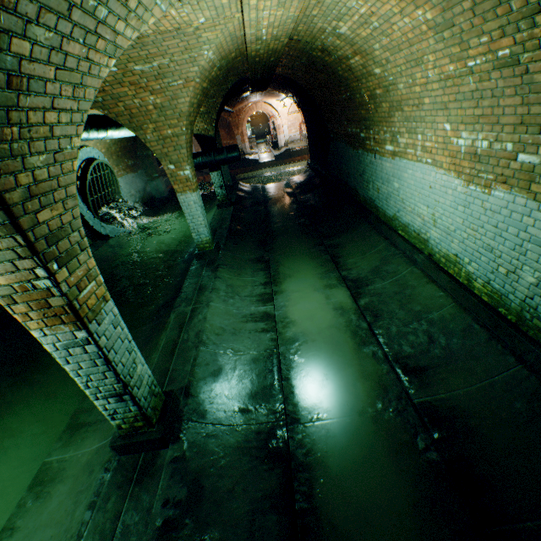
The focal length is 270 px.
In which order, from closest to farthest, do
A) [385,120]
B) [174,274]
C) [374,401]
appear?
[374,401] → [385,120] → [174,274]

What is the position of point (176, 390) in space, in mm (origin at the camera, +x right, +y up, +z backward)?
(-1253, -1590, -3596)

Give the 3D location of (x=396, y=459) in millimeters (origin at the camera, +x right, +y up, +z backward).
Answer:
(1427, -2134, -3055)

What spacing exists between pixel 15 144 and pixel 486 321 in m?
5.32

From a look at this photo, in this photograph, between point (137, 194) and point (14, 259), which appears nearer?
point (14, 259)

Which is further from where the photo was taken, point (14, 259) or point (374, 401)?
point (374, 401)

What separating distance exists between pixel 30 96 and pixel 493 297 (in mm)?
5236

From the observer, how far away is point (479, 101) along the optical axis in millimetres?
3207

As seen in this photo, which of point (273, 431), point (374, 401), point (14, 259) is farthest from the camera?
point (374, 401)

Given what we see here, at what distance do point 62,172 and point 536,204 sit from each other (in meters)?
4.54

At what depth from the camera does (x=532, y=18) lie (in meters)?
2.22

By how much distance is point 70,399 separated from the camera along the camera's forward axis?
15.4 feet

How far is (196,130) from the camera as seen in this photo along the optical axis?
10.2m

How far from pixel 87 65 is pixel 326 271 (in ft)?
18.7

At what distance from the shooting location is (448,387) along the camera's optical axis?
3.49 metres

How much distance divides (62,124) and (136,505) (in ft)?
11.5

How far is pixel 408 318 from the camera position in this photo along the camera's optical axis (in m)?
4.62

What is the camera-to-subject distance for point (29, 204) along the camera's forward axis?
185cm

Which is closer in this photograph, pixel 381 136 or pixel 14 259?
pixel 14 259

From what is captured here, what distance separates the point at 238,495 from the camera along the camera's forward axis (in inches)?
113

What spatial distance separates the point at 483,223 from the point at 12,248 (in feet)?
16.5

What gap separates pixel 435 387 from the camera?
3.54 m

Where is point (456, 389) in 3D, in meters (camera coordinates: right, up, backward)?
(2.37, -1.51, -3.44)
